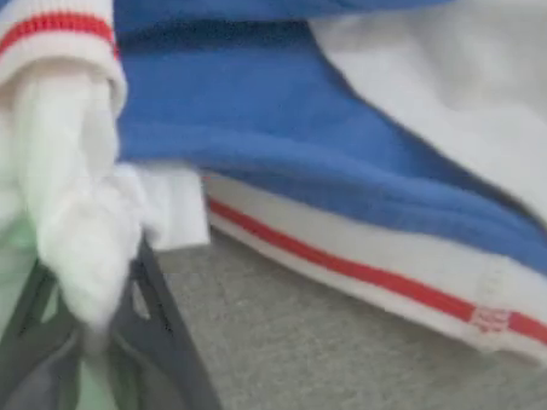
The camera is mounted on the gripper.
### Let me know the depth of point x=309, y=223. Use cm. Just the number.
13.8

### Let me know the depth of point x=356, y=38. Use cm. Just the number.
15.3

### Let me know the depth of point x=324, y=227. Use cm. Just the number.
13.9

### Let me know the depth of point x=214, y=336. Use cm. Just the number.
12.8

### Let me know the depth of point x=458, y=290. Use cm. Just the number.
14.4

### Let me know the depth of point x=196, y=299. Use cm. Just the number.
12.9

